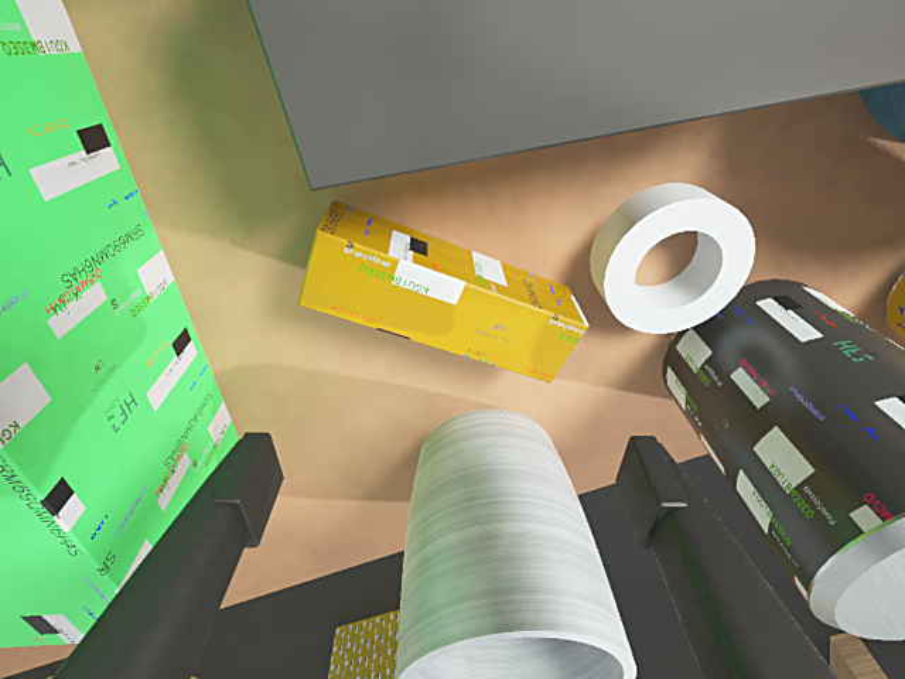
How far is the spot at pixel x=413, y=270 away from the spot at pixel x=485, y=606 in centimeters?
roughly 11.0 cm
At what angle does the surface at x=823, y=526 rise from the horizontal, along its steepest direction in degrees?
roughly 90 deg
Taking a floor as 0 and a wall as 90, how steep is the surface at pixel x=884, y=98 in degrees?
roughly 78 deg
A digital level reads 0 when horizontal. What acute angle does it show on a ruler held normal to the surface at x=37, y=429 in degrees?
roughly 0 deg
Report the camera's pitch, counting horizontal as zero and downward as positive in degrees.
roughly 56 deg
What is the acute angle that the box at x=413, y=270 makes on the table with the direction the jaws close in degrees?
roughly 22 deg
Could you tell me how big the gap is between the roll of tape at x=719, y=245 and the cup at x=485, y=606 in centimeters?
roughly 6.9 cm
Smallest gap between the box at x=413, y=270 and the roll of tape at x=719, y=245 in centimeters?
roughly 1.0 cm
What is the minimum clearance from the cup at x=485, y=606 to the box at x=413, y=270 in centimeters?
roughly 4.0 cm
